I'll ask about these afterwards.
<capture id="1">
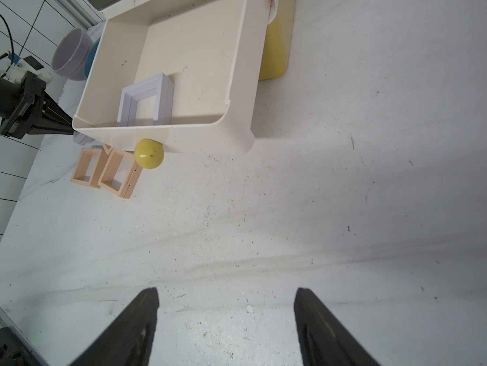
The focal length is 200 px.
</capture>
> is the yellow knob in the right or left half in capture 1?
left
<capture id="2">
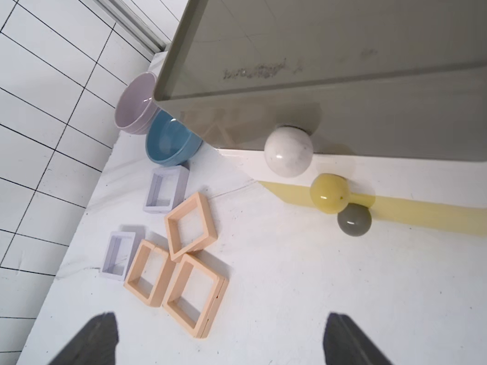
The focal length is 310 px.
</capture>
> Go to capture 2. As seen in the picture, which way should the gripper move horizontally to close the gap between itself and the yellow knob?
right
